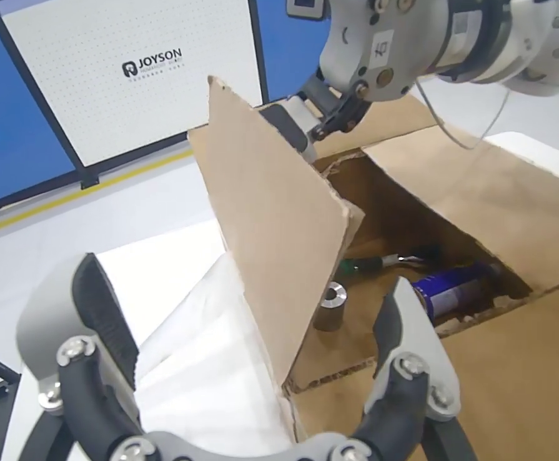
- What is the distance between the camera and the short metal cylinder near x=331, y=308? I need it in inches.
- 12.9 in.
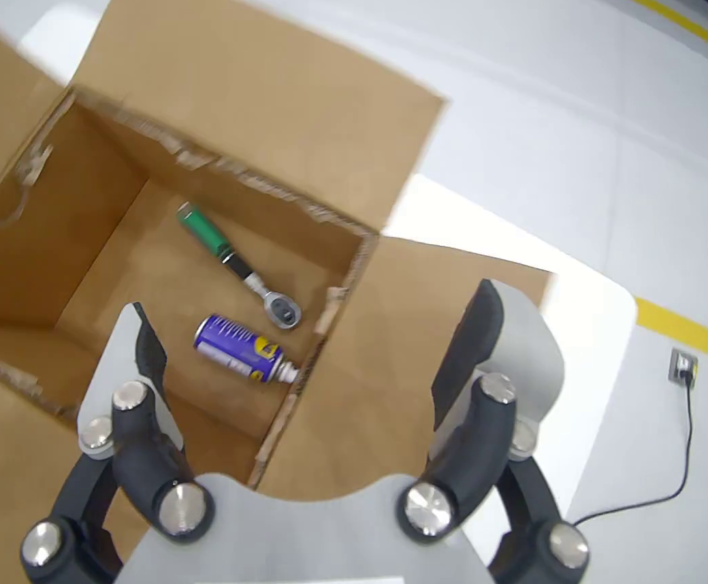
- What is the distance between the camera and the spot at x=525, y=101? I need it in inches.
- 50.0 in.
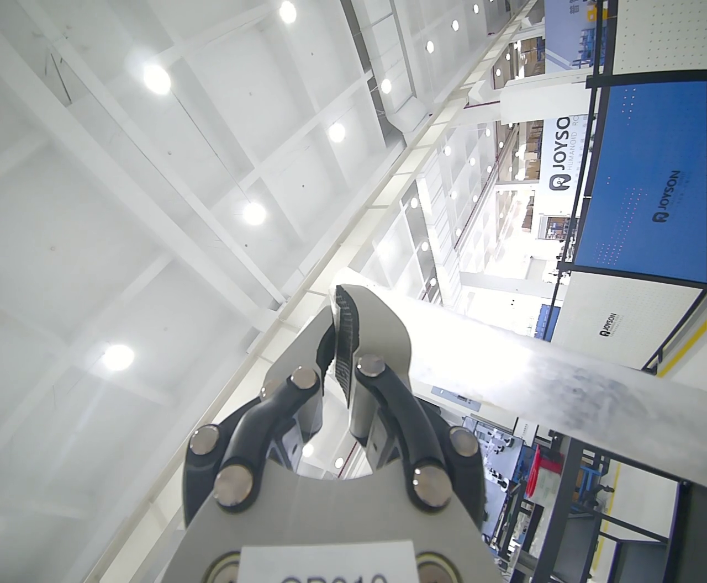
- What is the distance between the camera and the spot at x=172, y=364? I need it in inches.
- 117.4 in.
